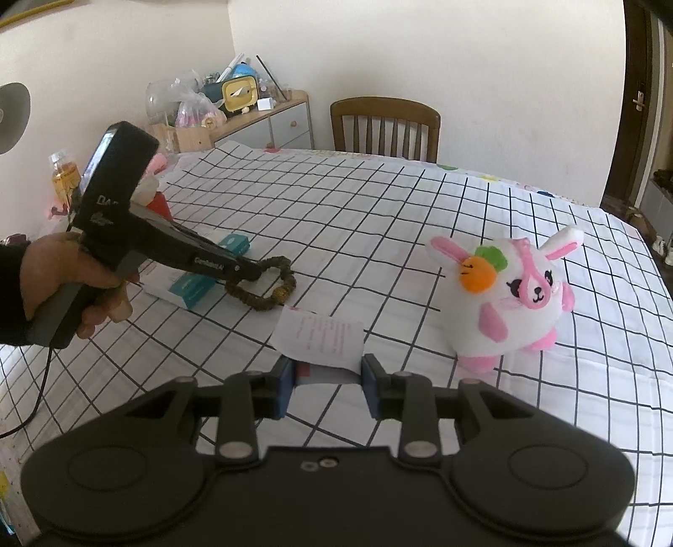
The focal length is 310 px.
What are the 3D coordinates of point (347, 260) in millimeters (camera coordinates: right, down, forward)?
(19, -29, 339)

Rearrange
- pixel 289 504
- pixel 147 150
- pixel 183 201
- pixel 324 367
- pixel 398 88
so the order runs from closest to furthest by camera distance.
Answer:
pixel 289 504 → pixel 324 367 → pixel 147 150 → pixel 183 201 → pixel 398 88

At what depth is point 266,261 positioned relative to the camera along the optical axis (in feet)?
1.085

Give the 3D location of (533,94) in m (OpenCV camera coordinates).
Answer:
(0.725, -0.685, 0.779)

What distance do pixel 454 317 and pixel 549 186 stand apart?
1.167 meters

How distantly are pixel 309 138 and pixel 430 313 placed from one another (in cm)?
119.0

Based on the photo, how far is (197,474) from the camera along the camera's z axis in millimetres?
46

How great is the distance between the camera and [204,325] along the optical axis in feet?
0.927

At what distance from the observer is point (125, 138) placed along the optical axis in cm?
14.7

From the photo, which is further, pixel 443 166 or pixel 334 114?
pixel 334 114

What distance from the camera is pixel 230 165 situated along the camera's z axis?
609 mm

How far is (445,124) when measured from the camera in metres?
1.015

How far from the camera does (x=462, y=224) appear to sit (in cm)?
37.5

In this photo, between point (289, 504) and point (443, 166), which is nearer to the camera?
point (289, 504)

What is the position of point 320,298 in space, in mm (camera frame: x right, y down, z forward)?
(-9, 11, 297)

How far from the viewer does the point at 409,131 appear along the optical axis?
3.321ft

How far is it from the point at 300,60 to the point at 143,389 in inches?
51.41

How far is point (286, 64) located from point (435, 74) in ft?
2.029

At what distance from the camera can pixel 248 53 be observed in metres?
1.076

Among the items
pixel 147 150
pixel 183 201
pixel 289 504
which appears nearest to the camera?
pixel 289 504

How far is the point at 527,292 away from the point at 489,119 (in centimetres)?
107.6

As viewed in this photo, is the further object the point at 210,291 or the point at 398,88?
the point at 398,88

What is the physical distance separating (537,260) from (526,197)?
1.060 feet
